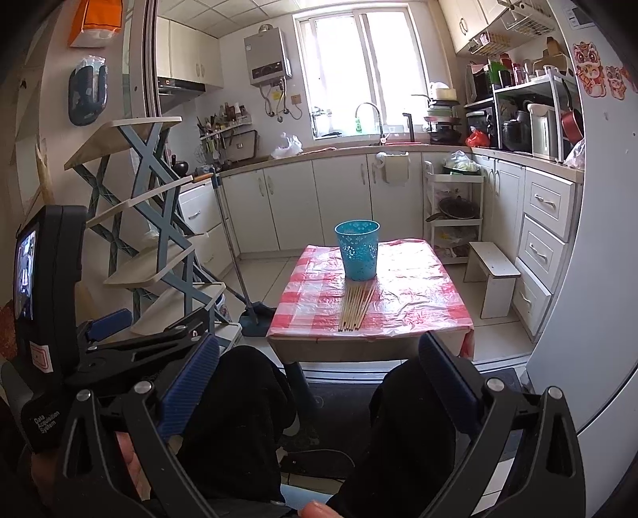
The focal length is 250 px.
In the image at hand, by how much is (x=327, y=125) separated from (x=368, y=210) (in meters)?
0.969

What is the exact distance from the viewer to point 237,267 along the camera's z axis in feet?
3.294

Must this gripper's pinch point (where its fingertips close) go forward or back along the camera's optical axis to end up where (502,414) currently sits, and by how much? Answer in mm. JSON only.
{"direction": "back", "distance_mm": 81}

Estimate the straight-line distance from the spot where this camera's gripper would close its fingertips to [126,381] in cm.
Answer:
10.5

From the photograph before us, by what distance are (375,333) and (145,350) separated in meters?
0.486

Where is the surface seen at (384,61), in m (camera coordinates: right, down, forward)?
(0.577, -1.829, 1.548)

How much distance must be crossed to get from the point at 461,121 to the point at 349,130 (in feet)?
3.278

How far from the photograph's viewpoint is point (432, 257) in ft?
2.573

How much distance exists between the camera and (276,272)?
1.785m

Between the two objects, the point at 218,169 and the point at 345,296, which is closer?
the point at 345,296

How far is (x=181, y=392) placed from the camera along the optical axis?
0.069m

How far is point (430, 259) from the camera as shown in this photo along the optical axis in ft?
2.542

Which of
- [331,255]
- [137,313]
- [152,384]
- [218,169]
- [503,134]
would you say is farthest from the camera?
[218,169]

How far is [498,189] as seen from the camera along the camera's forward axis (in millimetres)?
1033

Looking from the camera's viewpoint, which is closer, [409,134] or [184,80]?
[184,80]

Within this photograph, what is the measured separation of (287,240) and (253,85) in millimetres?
1481

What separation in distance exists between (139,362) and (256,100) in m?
2.399

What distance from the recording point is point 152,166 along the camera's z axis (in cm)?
39.6

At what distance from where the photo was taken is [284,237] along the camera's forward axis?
188.9 cm

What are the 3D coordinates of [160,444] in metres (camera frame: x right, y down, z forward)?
(-0.040, 0.045, 0.040)

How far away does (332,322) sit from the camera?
57.8cm

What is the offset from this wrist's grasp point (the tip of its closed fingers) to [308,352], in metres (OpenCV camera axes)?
(-0.028, 0.168, 0.426)

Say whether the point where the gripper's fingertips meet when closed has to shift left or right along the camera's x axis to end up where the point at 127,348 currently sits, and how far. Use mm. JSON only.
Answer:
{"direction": "left", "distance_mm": 100}

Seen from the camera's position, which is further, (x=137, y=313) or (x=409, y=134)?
(x=409, y=134)

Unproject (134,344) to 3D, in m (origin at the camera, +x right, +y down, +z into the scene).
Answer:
(-0.095, 0.040, 0.095)

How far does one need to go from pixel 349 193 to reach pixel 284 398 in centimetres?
145.5

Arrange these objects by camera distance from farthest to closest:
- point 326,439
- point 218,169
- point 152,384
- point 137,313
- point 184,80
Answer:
point 218,169 > point 184,80 > point 326,439 > point 137,313 > point 152,384
